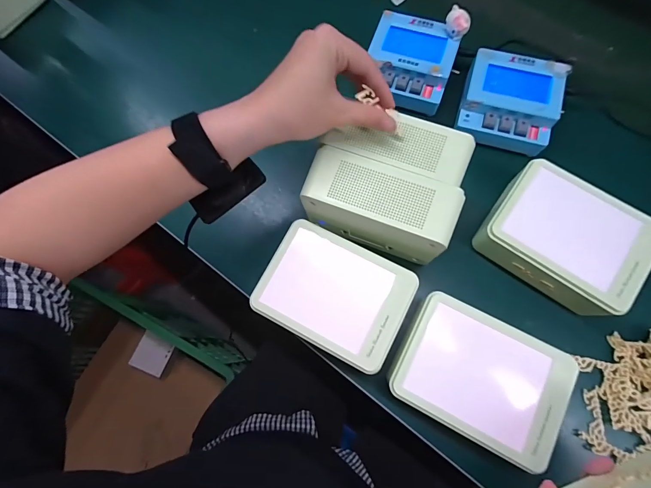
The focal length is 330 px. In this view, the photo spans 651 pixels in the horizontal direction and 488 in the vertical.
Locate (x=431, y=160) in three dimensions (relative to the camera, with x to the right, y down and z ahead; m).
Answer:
(0.095, -0.075, 0.296)

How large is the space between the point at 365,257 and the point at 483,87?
241mm

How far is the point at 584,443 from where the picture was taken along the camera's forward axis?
31.5 centimetres

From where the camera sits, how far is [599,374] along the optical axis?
330 mm

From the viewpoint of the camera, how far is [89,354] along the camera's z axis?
0.919m

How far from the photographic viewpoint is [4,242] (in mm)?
234

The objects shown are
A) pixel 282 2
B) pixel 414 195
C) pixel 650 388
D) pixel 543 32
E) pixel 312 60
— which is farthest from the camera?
pixel 282 2

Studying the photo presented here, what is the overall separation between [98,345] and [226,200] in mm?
898

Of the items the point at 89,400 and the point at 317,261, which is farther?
the point at 89,400

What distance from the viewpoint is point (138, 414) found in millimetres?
847

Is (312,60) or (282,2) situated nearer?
(312,60)

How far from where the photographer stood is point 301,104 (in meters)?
0.254

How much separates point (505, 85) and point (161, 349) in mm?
939

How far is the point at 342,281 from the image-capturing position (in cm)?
33.0

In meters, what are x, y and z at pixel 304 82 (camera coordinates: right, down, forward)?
(-0.016, -0.121, 0.247)

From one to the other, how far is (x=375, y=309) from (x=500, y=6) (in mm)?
493

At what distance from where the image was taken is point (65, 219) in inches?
9.83

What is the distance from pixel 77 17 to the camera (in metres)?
0.537

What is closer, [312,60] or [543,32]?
[312,60]

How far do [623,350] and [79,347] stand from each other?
1.122 metres

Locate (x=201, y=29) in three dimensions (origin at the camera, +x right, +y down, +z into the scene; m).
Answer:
(-0.229, -0.396, 0.614)

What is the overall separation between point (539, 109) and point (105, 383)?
3.592 ft

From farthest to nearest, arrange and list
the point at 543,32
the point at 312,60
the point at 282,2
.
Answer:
1. the point at 282,2
2. the point at 543,32
3. the point at 312,60
